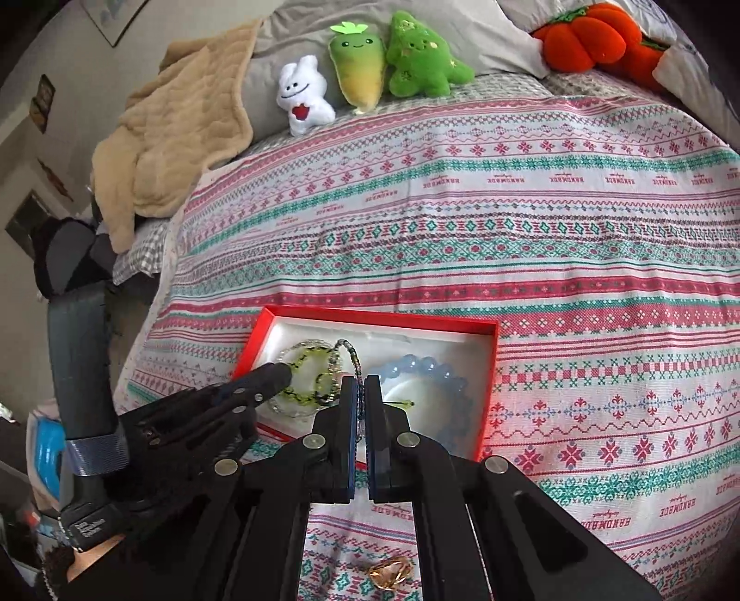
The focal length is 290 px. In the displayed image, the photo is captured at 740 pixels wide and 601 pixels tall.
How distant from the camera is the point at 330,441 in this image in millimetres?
83

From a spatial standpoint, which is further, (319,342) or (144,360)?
(144,360)

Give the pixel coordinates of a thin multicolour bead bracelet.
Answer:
(349, 354)

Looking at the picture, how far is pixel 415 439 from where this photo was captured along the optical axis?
0.258ft

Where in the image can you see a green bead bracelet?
(308, 358)

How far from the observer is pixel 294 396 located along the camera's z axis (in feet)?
0.638

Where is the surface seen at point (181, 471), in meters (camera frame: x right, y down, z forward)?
(-0.077, 0.068, 0.090)

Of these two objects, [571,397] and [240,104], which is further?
[240,104]

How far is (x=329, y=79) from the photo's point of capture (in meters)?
0.464

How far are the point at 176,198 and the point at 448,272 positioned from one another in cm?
90.9

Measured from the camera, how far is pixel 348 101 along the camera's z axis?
0.467 m

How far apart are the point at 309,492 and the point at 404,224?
24.5 centimetres

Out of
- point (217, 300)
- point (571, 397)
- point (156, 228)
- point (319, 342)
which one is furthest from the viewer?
point (156, 228)

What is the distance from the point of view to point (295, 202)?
38.4 cm

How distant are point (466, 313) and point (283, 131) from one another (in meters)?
0.693

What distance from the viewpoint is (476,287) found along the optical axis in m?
0.212

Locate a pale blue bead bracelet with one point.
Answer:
(423, 365)

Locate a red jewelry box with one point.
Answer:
(384, 319)

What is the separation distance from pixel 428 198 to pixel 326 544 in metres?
0.328

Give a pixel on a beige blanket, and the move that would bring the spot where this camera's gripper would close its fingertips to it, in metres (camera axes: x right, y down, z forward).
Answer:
(176, 125), offset (-0.609, -0.648, 0.502)

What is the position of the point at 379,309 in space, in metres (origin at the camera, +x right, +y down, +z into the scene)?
(0.015, -0.003, 0.248)

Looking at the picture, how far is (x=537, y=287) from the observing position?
19.1 cm
